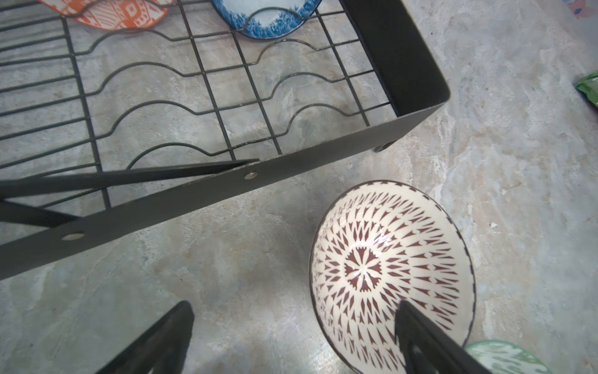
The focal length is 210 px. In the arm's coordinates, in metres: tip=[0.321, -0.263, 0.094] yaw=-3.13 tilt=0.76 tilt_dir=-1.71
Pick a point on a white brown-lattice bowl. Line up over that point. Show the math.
White brown-lattice bowl: at (391, 269)
Where the gripper would land: (277, 287)
Error right in the picture ≈ 0.094 m
Error up in the picture ≈ 0.013 m
Picture right, in the arm's axes = (cos(yaw), sin(yaw)) = (cos(-3.13), sin(-3.13)) = (-1.000, -0.012)
Picture up, in the arm's axes = (-sin(yaw), cos(yaw)) = (0.012, -1.000)
Move = error right · picture right + error up · picture up = 0.094 · (-1.000, -0.012) + 0.013 · (0.012, -1.000) = (-0.094, -0.014) m
Target = tip + move = (0.321, -0.263) + (-0.094, -0.014) = (0.227, -0.277) m
Distance to move = √((-0.094)² + (-0.014)²) = 0.095 m
Lined up to begin with (within 0.02 m)? 0.095 ≥ 0.02, so no
